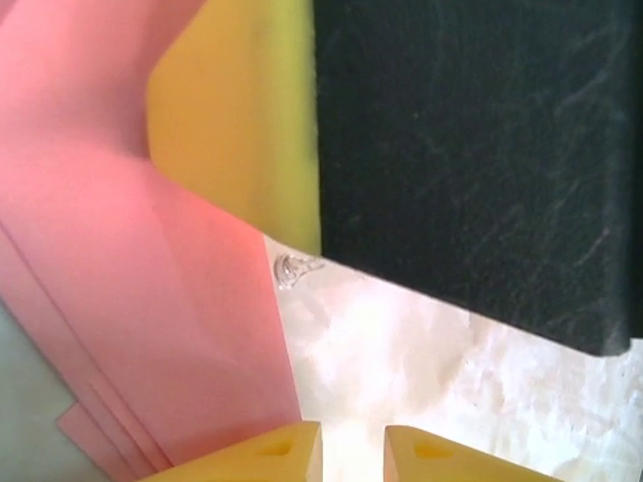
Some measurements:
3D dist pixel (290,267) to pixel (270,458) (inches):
1.6
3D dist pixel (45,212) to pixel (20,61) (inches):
0.8
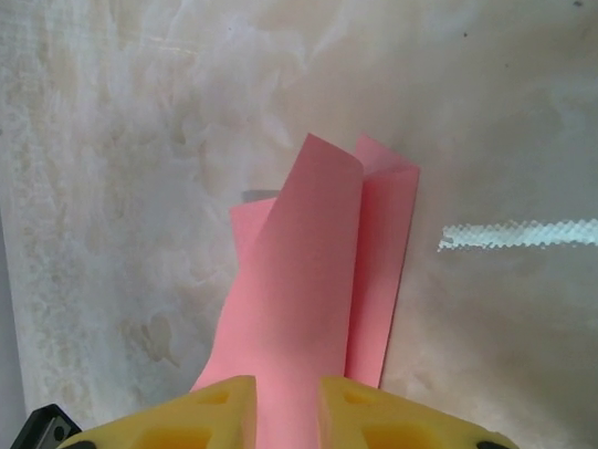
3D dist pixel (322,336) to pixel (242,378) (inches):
1.8
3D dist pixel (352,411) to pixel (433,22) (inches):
3.3
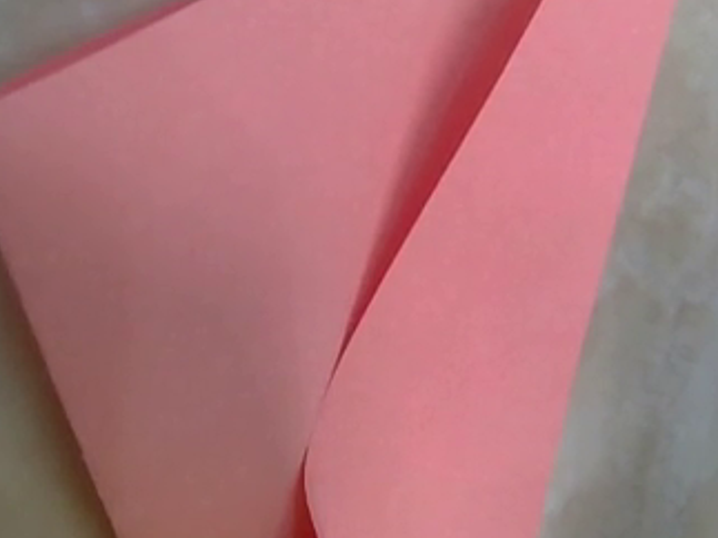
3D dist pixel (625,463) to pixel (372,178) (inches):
4.0
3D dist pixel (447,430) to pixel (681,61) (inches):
3.4
